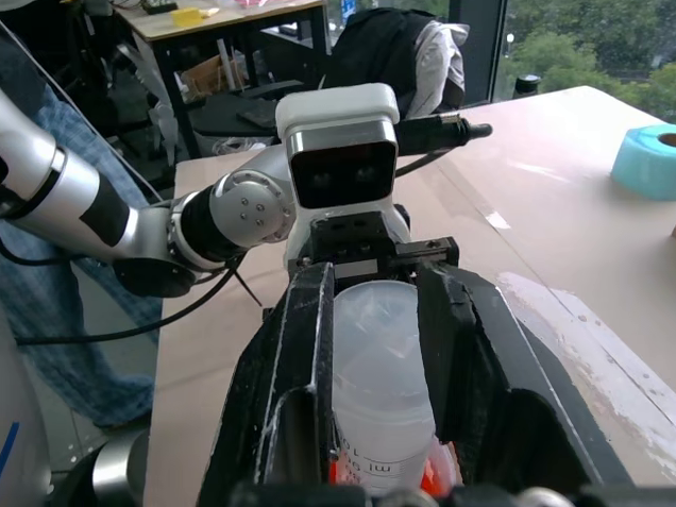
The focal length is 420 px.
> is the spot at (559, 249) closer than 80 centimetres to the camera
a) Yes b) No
a
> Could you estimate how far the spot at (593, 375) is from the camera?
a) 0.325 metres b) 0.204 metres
a
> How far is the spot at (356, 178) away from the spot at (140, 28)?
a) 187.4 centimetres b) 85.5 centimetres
a
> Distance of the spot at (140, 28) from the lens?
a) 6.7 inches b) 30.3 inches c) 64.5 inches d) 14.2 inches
c
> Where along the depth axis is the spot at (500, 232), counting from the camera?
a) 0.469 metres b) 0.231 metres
a
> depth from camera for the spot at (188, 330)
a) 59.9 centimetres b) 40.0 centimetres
b
